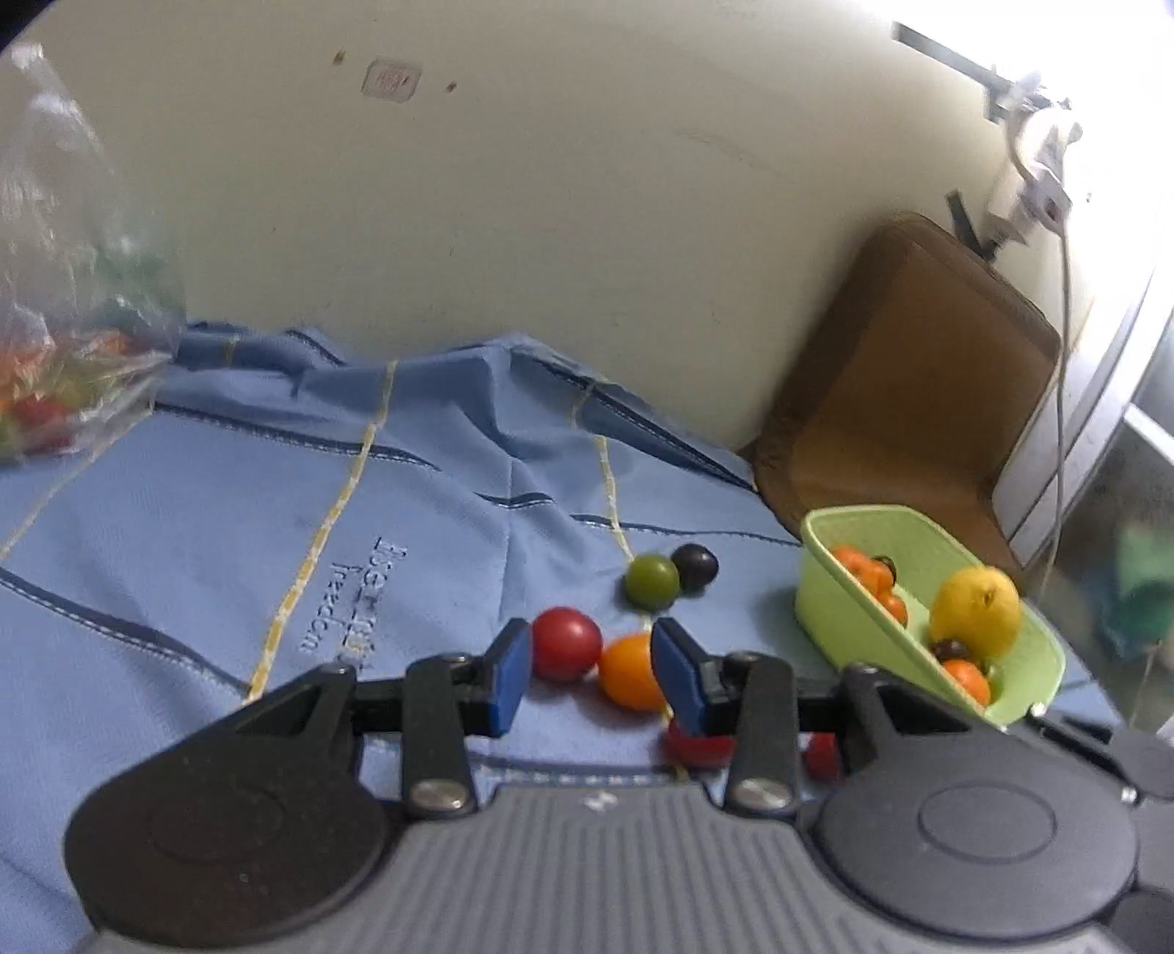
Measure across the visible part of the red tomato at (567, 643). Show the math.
Actual size ≈ 2.8 cm
Opposite edges: (567, 607), (567, 681)
Apparent size = 681 − 607 = 74 px
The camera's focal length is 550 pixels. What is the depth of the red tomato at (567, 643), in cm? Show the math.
Distance from the camera = focal length × actual size / apparent size = 550 × 2.8 / 74 = 20.8 cm
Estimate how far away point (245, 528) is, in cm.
20.3
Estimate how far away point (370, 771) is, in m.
0.14
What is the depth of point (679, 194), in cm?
31.7
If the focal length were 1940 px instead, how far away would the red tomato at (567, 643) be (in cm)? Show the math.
Distance from the camera = focal length × actual size / apparent size = 1940 × 2.8 / 74 = 73.4 cm
